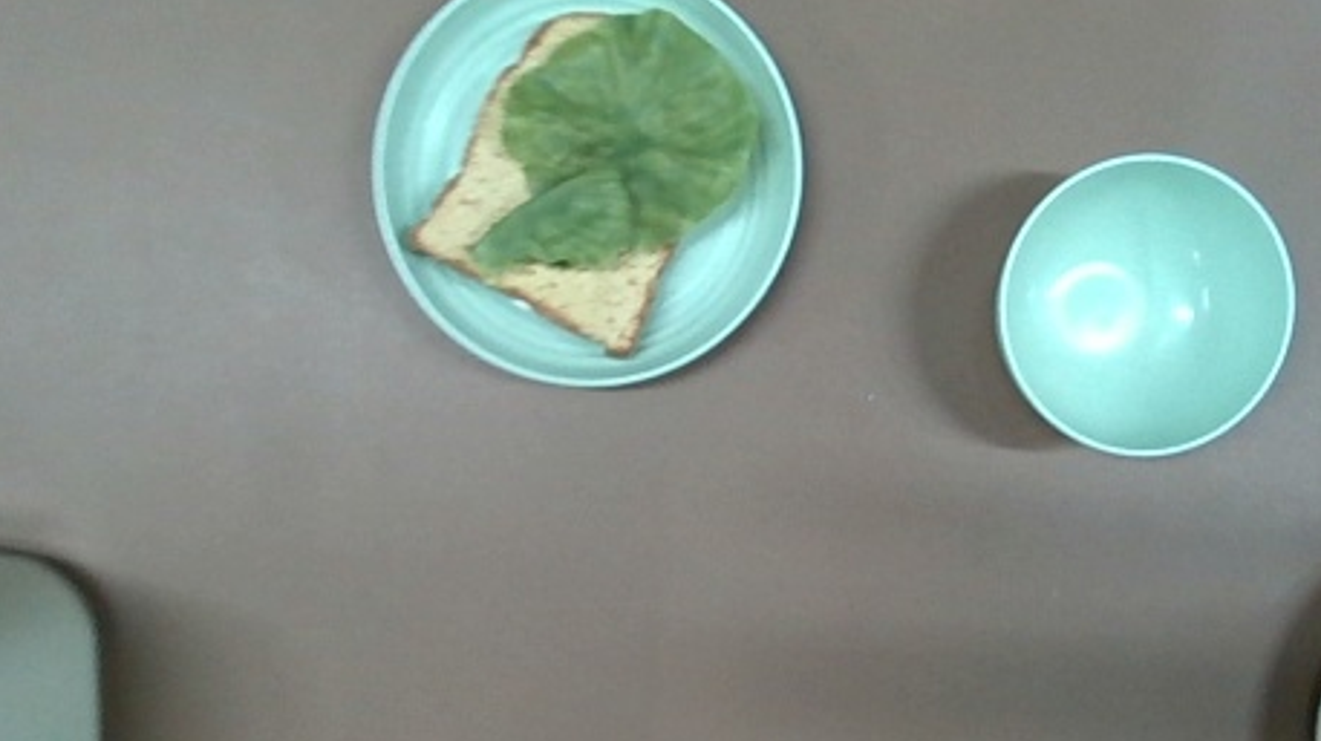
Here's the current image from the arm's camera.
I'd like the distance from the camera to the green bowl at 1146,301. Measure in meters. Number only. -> 0.539
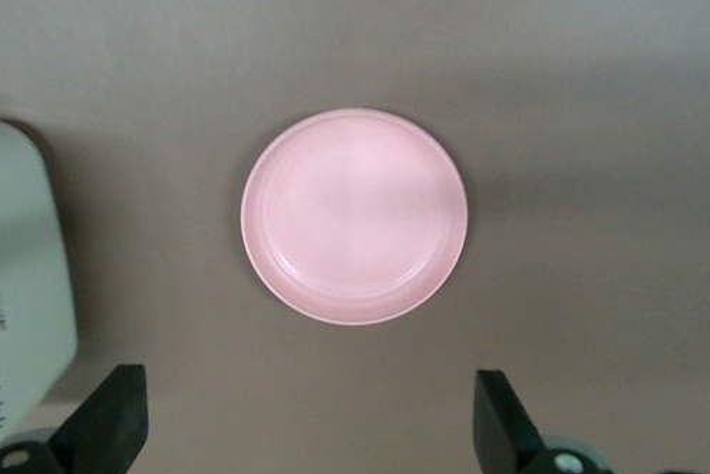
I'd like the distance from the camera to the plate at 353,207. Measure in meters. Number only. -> 0.506
